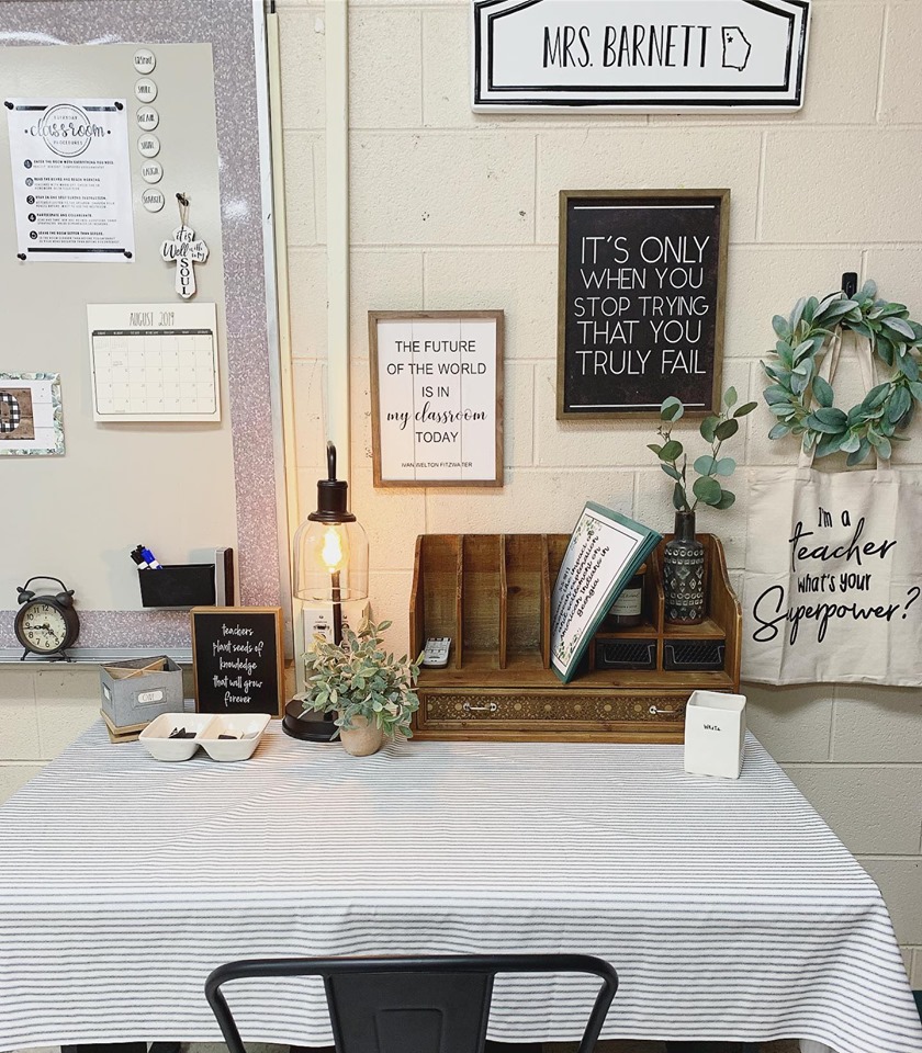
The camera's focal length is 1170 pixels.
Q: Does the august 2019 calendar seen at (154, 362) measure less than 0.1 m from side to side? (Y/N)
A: N
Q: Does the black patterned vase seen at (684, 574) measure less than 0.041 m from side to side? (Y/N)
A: N
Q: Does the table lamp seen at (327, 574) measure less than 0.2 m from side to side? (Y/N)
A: Y
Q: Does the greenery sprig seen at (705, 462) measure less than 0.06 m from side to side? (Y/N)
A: N
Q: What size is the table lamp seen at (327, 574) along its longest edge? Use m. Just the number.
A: 0.49
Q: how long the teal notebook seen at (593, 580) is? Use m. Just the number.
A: 0.27
